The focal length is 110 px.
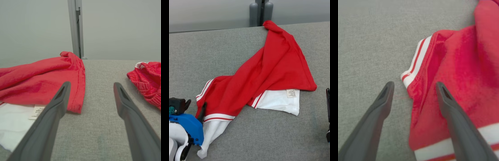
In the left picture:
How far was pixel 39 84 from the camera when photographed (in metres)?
0.224

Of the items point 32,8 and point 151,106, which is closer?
point 151,106

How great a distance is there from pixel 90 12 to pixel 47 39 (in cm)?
28.2

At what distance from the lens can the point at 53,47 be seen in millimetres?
673

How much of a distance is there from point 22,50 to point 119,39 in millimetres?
589

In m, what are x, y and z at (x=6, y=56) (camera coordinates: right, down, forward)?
(-0.476, -0.157, 0.758)

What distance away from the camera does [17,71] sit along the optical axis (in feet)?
0.779

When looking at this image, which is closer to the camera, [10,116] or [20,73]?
[10,116]

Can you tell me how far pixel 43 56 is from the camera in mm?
716

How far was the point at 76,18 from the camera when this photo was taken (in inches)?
22.55

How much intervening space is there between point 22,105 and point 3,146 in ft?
0.223

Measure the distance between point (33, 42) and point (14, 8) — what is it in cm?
18.4

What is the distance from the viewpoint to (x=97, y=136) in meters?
0.151

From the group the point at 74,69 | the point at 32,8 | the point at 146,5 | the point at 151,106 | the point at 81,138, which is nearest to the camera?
the point at 81,138

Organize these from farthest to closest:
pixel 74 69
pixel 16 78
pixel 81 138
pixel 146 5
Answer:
pixel 146 5
pixel 74 69
pixel 16 78
pixel 81 138

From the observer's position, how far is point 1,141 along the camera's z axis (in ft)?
0.516

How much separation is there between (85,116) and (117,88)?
0.102 metres

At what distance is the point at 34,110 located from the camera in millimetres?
194

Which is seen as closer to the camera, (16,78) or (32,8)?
(16,78)

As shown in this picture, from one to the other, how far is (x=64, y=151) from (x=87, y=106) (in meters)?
0.076

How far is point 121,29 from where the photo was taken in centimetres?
54.8

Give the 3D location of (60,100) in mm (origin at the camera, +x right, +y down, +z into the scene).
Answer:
(-15, 15, 86)

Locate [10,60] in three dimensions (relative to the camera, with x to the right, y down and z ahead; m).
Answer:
(-0.246, -0.069, 0.412)
